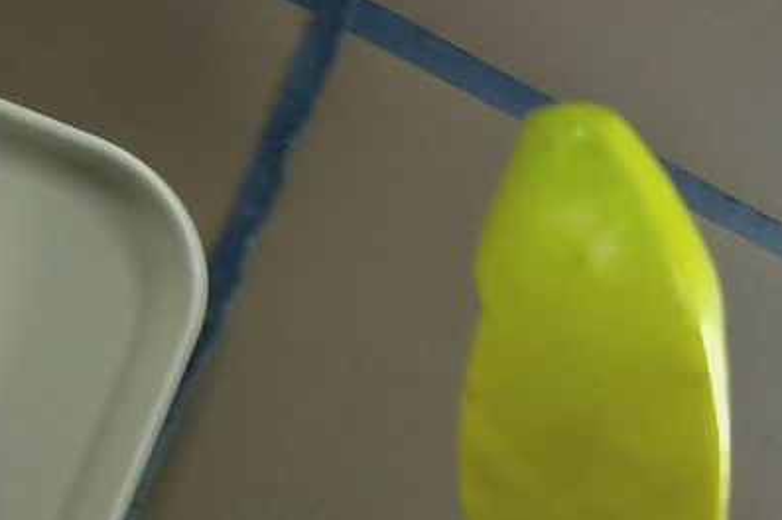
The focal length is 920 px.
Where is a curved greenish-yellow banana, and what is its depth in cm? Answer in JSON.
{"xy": [595, 400], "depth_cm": 10.3}
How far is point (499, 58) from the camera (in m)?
0.260
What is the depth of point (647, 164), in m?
0.125
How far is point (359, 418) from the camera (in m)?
0.250
